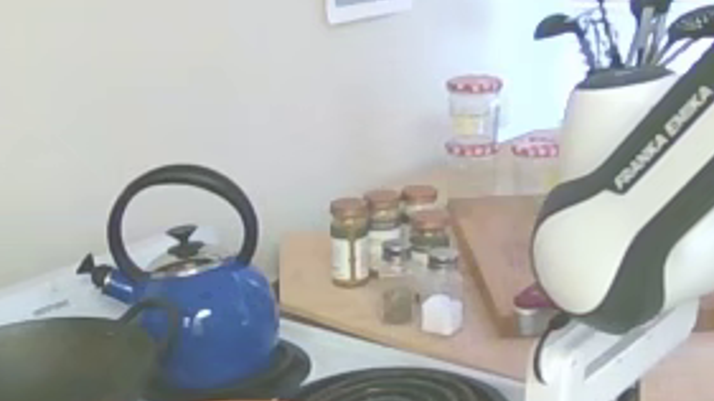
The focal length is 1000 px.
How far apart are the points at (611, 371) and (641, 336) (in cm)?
4.7
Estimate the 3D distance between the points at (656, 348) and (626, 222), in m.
0.27
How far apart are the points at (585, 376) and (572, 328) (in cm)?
3.9
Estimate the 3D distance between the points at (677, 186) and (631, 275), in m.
0.06
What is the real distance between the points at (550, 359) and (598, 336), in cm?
4.3
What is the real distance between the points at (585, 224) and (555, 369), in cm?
16.3
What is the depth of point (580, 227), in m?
0.59
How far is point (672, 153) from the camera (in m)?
0.53
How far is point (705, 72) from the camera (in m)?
0.50
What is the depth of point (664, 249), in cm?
55.7
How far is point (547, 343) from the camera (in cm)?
71.6
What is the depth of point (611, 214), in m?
0.57
